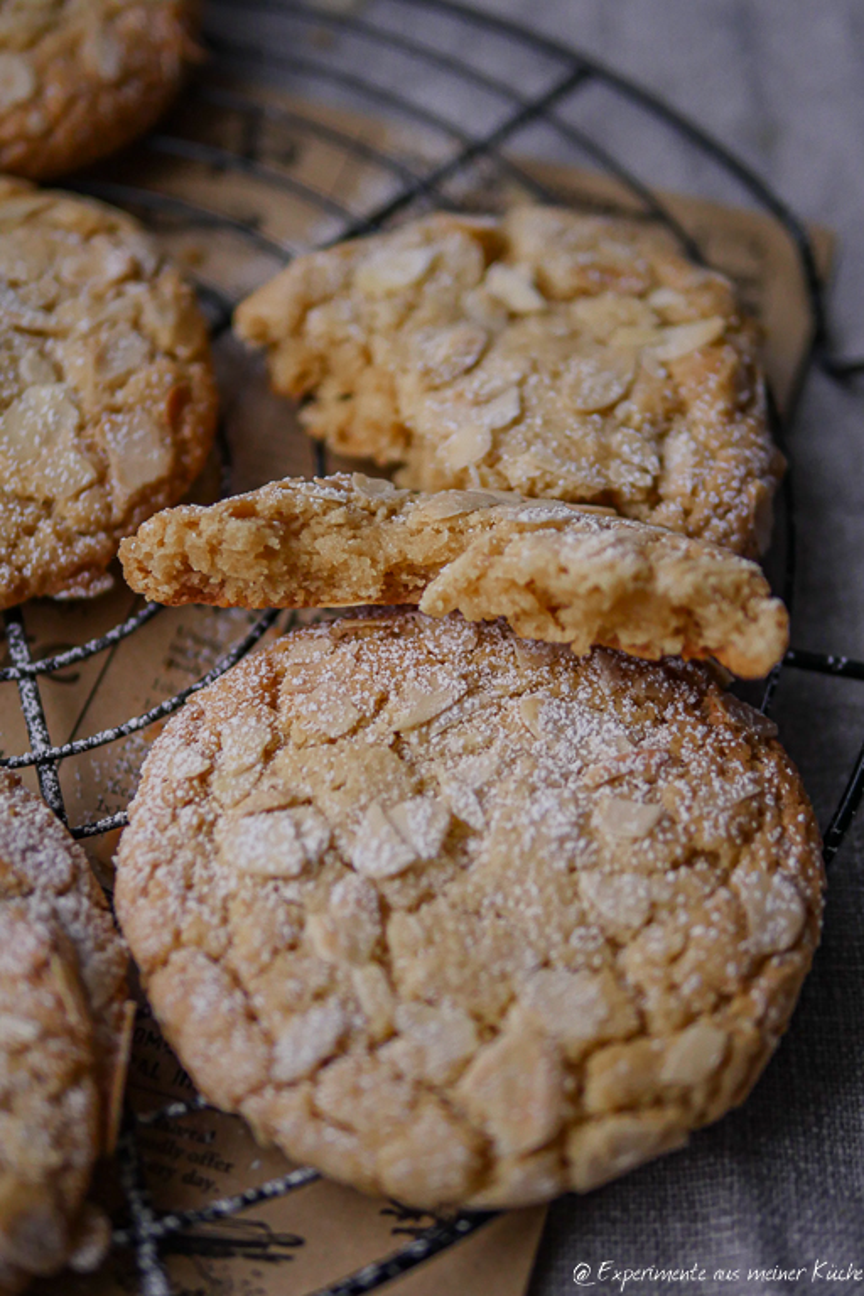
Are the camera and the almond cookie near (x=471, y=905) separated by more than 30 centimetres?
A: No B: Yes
A: No
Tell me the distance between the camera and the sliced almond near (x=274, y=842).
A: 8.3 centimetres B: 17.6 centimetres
B: 17.6 centimetres
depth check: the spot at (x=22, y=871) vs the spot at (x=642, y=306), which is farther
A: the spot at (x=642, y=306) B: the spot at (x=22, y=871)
A: the spot at (x=642, y=306)
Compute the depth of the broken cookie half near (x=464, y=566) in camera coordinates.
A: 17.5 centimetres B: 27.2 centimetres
A: 17.5 centimetres
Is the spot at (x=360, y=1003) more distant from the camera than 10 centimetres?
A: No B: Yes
B: Yes
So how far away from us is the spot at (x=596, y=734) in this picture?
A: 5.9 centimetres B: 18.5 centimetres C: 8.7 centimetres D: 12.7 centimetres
B: 18.5 centimetres
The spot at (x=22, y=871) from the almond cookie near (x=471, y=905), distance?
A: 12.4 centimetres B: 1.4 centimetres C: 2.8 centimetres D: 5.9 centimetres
D: 5.9 centimetres
